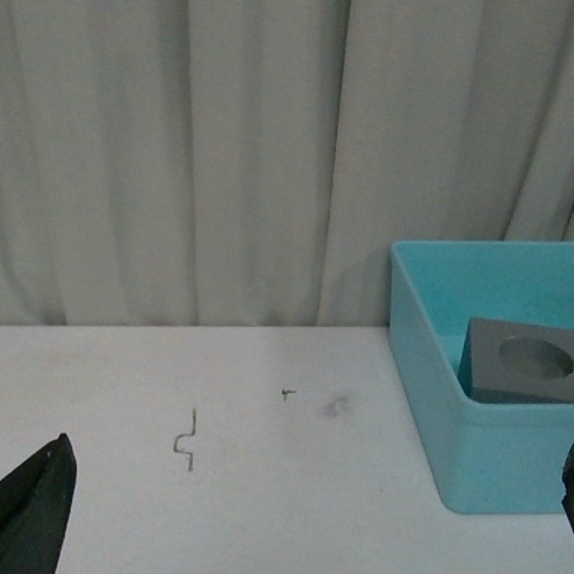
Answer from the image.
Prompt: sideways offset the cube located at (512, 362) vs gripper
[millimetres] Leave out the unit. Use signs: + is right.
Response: 181

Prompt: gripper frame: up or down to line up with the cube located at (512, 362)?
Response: down

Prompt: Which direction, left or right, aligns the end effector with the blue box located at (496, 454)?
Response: right

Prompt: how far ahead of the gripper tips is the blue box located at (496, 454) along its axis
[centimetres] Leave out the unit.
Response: 20.5

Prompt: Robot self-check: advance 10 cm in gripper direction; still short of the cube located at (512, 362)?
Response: Yes.

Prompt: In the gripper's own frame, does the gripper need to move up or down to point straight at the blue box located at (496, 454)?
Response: down

